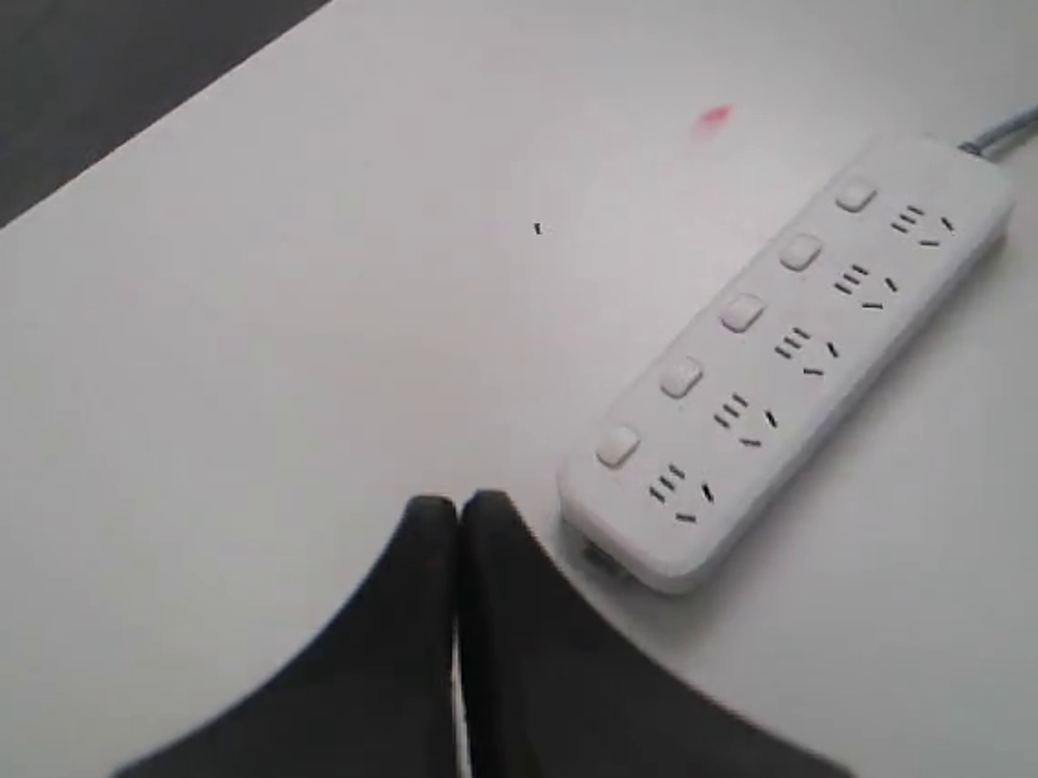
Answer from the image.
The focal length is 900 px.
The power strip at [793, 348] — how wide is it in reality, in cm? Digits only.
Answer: 7.4
